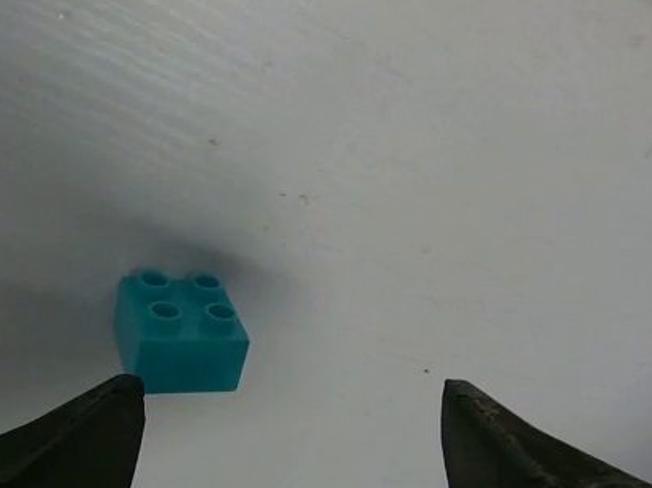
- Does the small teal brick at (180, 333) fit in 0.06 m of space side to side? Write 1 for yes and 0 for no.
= 1
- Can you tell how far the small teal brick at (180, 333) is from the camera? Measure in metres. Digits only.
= 0.171
